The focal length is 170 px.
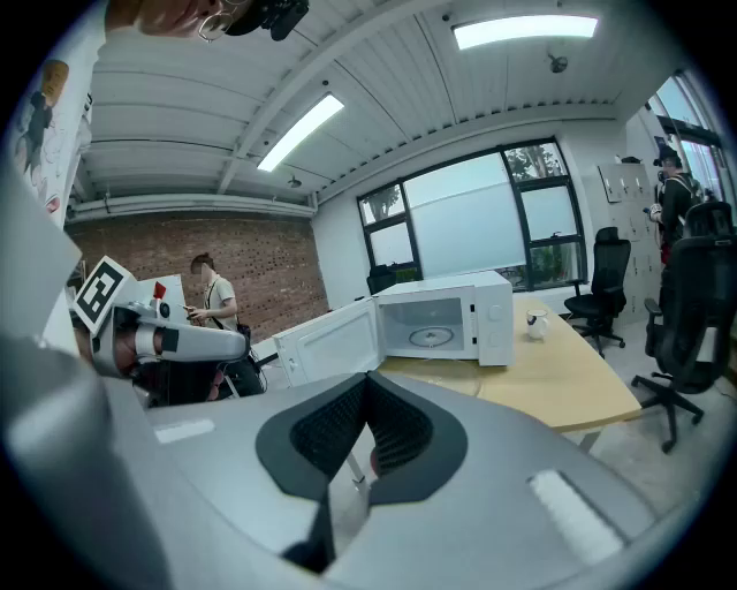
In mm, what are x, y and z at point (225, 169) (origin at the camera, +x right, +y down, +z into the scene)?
(-1871, -1574, 1600)

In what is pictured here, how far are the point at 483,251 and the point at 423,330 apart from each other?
2.234 m

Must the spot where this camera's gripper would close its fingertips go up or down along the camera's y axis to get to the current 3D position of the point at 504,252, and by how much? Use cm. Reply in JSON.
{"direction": "up", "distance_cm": 59.9}

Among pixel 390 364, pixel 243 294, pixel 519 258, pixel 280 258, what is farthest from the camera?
pixel 280 258

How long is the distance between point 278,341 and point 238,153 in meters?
2.252

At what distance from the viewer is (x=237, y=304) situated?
2.336 m

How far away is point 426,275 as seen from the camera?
2826mm

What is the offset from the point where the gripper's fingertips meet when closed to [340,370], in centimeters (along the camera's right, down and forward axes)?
(-7.4, 17.2, 35.7)

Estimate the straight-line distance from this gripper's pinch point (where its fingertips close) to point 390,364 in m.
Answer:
0.547

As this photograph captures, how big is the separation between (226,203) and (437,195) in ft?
10.636

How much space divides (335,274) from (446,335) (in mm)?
3197

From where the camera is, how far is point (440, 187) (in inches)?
93.98

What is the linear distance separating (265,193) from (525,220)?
423.0 centimetres

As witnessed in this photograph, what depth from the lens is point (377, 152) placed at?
7.785 feet

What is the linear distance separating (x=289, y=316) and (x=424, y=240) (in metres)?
2.739

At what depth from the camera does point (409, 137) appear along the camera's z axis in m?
2.076

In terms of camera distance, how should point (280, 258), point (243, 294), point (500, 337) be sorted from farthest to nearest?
point (280, 258)
point (243, 294)
point (500, 337)

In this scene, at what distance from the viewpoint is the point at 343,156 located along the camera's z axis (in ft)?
7.554

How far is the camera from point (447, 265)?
2.607 meters

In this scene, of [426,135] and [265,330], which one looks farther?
[265,330]

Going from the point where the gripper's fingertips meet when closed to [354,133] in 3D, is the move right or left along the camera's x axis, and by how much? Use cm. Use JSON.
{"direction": "left", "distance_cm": 19.2}

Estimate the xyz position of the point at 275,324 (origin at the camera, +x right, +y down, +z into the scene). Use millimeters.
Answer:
(-1639, 588, 2820)

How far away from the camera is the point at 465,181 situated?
2.167 m

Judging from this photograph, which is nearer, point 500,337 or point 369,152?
point 500,337

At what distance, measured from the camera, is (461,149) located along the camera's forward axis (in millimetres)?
1999

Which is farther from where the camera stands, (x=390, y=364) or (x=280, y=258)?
(x=280, y=258)

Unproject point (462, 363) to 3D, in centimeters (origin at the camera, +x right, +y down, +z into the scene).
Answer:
(29.7, 23.2, 49.3)
